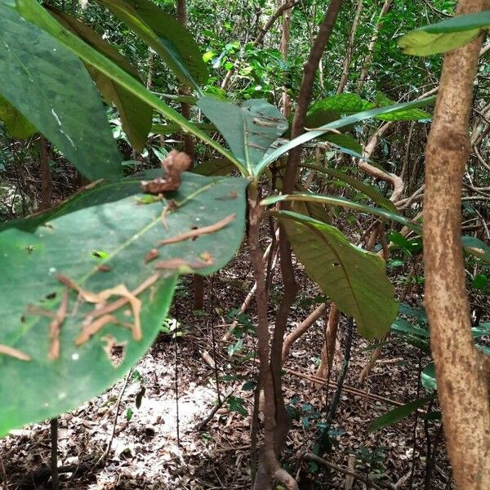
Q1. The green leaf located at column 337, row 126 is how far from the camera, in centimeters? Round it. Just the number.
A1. 77

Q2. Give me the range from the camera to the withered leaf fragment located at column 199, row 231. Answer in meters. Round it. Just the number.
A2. 0.57

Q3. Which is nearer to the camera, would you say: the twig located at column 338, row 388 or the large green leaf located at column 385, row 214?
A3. large green leaf

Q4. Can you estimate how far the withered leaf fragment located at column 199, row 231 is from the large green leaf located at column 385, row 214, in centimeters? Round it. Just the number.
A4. 23

